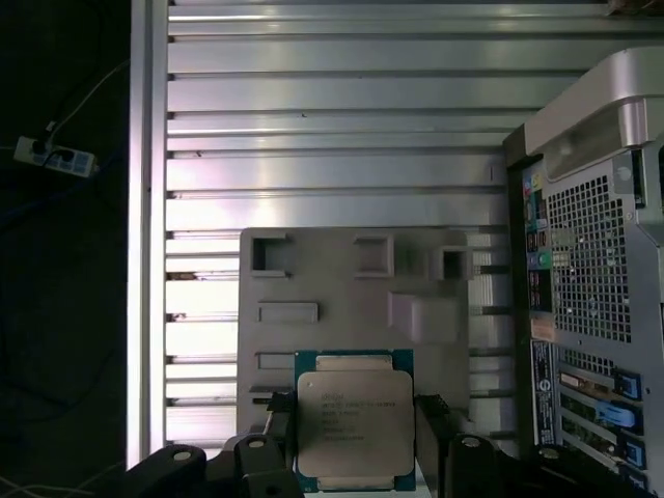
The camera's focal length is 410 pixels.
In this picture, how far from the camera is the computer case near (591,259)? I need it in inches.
approximately 11.4 inches
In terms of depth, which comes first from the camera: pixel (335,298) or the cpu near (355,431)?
the cpu near (355,431)
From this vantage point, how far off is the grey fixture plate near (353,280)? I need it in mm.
approximately 390 millimetres
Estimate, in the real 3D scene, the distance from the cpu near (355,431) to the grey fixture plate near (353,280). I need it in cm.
approximately 24.9 centimetres
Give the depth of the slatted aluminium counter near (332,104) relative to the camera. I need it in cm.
approximately 40.8 centimetres
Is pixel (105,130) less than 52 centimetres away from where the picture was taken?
no
